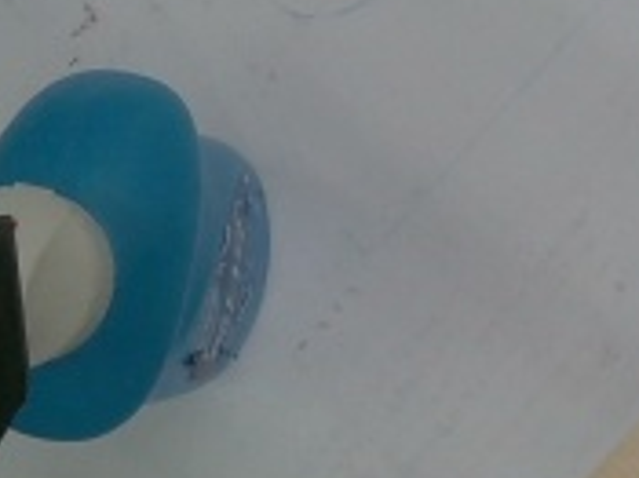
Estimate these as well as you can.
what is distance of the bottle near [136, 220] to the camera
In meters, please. roughly 0.175 m
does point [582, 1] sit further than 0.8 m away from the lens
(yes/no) no
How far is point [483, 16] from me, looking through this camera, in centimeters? roughly 34.4 cm
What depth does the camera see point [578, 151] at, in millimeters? roughly 340 mm
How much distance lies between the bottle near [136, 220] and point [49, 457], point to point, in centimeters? roughly 22.4 cm
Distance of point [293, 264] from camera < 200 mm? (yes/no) no
